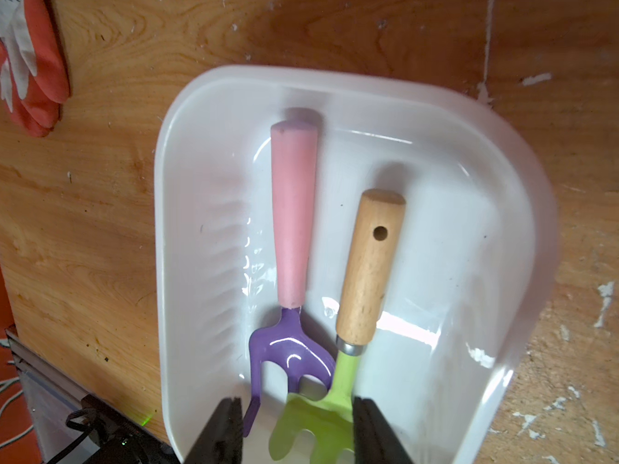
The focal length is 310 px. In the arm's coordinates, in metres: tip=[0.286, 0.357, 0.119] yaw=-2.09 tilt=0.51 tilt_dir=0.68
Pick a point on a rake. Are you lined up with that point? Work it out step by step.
Rake: at (371, 264)
Going straight down, the gripper lands at: (381, 302)
Offset right in the image ≈ -0.005 m
Offset up in the image ≈ 0.023 m
Image right, in the arm's axes = (cos(yaw), sin(yaw)) = (cos(-2.09), sin(-2.09)) = (-0.496, -0.868)
Image up, in the arm's axes = (-sin(yaw), cos(yaw)) = (0.868, -0.496)
Move = offset right × image right + offset up × image up = -0.005 × (-0.496, -0.868) + 0.023 × (0.868, -0.496) = (0.022, -0.007) m
Target = tip + move = (0.286, 0.357) + (0.022, -0.007) = (0.308, 0.350) m
Length of the move = √(0.022² + (-0.007)²) = 0.023 m
Lined up (within 0.02 m)? 0.023 ≥ 0.02, so no
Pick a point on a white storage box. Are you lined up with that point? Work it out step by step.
White storage box: at (469, 240)
Going straight down, the gripper lands at: (381, 302)
Offset right in the image ≈ 0.038 m
Offset up in the image ≈ 0.034 m
Image right, in the arm's axes = (cos(yaw), sin(yaw)) = (cos(-2.09), sin(-2.09)) = (-0.496, -0.868)
Image up, in the arm's axes = (-sin(yaw), cos(yaw)) = (0.868, -0.496)
Move = offset right × image right + offset up × image up = 0.038 × (-0.496, -0.868) + 0.034 × (0.868, -0.496) = (0.011, -0.050) m
Target = tip + move = (0.286, 0.357) + (0.011, -0.050) = (0.297, 0.307) m
Length of the move = √(0.011² + (-0.050)²) = 0.051 m
Lined up (within 0.02 m)? 0.051 ≥ 0.02, so no
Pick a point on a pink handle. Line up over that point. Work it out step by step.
Pink handle: at (293, 221)
Going straight down, the gripper lands at: (381, 302)
Offset right in the image ≈ -0.051 m
Offset up in the image ≈ 0.037 m
Image right, in the arm's axes = (cos(yaw), sin(yaw)) = (cos(-2.09), sin(-2.09)) = (-0.496, -0.868)
Image up, in the arm's axes = (-sin(yaw), cos(yaw)) = (0.868, -0.496)
Move = offset right × image right + offset up × image up = -0.051 × (-0.496, -0.868) + 0.037 × (0.868, -0.496) = (0.057, 0.026) m
Target = tip + move = (0.286, 0.357) + (0.057, 0.026) = (0.343, 0.383) m
Length of the move = √(0.057² + 0.026²) = 0.063 m
Already lined up (within 0.02 m)? 0.063 ≥ 0.02, so no
